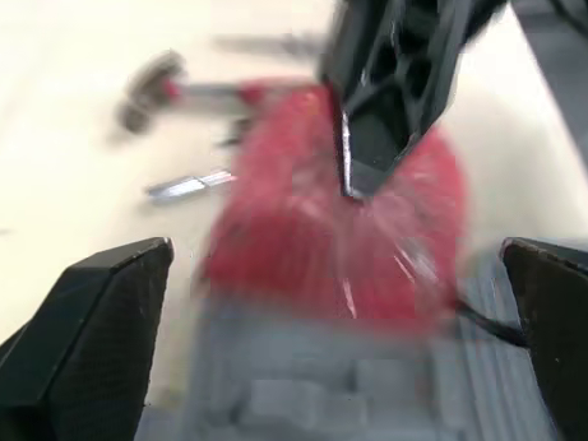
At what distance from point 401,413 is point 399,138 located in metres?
0.14

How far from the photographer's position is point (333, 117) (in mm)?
113

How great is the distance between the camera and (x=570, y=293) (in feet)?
0.26

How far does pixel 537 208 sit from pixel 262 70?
210 mm

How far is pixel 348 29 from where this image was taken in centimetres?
11.9

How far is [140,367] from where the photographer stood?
0.08 metres

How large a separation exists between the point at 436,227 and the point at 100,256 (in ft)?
0.23

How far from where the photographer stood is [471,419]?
199mm

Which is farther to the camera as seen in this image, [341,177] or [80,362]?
[341,177]

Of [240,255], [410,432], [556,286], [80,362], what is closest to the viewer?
[80,362]

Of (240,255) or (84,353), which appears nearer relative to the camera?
(84,353)

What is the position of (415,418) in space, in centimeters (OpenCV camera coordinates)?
(4.9, 8.0, 20.4)

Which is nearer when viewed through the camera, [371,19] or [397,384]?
[371,19]

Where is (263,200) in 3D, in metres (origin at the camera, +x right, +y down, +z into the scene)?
(-0.007, -0.004, 0.109)

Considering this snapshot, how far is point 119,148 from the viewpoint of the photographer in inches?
12.98

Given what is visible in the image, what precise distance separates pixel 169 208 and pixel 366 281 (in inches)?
8.06

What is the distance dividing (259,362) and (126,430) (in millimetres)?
153

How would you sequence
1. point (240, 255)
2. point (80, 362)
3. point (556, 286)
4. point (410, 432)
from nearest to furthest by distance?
point (80, 362), point (556, 286), point (240, 255), point (410, 432)

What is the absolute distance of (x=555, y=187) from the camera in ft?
0.93

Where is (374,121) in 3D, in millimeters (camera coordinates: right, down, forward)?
(18, -22, 113)

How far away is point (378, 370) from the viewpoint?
218 millimetres

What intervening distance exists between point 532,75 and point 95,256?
349 millimetres

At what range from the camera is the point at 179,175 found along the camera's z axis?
308 mm
